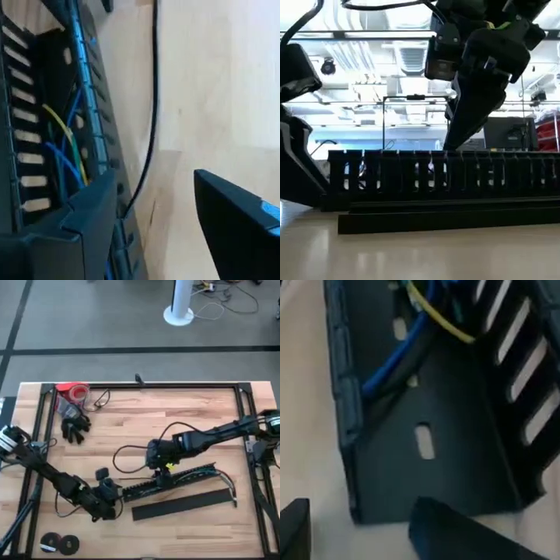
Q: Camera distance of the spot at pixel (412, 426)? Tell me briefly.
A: The distance between the lens and the spot at pixel (412, 426) is 12.2 centimeters.
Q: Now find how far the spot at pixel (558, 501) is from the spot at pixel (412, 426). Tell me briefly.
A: distance from the spot at pixel (412, 426) to the spot at pixel (558, 501) is roughly 4.6 centimeters
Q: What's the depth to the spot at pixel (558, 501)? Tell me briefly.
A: The distance between the lens and the spot at pixel (558, 501) is 11.5 centimeters.
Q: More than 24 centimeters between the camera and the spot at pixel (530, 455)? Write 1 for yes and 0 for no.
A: 0
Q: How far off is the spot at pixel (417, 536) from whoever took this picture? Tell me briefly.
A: The z-distance from the camera to the spot at pixel (417, 536) is 10.5 centimeters.
